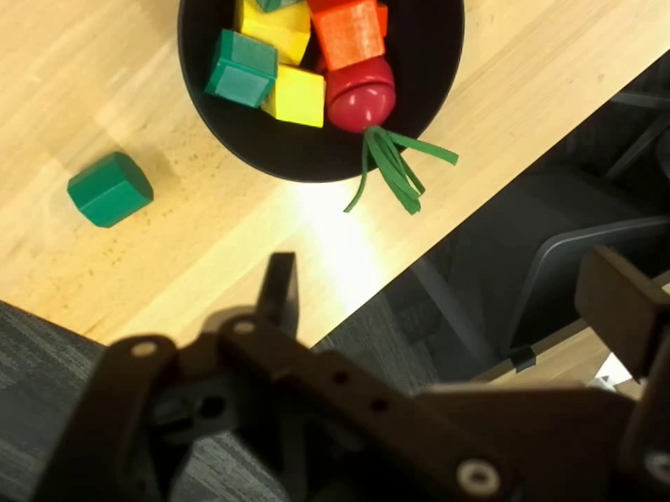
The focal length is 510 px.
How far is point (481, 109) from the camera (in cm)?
43.2
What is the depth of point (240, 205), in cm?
41.2
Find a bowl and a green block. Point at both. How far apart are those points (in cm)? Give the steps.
Bowl: pixel (294, 155), depth ≈ 34.6 cm
Green block: pixel (109, 189), depth ≈ 33.5 cm
Gap across the image ≈ 12.1 cm
Depth gap = 34.6 − 33.5 = 1.1 cm
Straight-line distance = √(gap across the image² + depth gap²) = √(12.1² + 1.1²) = 12.1 cm
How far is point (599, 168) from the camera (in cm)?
154.5
